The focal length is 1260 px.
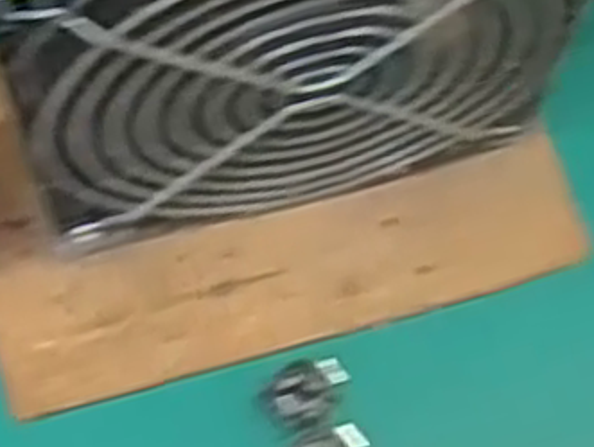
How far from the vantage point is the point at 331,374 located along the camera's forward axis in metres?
0.296

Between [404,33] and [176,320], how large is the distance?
3.79 inches

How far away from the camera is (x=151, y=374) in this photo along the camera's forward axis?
0.974ft

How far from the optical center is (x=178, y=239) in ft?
1.008

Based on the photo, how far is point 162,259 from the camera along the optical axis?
30.5cm

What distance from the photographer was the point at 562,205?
1.029 ft

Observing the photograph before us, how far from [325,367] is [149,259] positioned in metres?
0.050

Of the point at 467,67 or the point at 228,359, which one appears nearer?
the point at 467,67

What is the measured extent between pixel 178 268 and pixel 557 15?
110mm

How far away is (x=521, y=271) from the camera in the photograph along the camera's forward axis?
12.13 inches

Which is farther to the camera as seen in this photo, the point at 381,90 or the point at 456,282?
the point at 456,282

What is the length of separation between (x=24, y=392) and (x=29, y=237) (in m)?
0.037

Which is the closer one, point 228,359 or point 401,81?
point 401,81

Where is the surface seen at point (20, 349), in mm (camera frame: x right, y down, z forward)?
(-64, 29, 294)

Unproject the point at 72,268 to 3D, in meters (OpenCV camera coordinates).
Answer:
(-0.054, 0.011, 0.302)

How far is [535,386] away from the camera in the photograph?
30.9 centimetres

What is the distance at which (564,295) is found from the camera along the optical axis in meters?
0.313

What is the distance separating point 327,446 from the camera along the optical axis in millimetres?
287

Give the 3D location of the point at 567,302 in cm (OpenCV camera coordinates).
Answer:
(6.7, 1.9, 31.3)

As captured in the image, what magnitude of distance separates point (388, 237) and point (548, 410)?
0.185 ft

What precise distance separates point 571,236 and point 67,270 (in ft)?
0.406
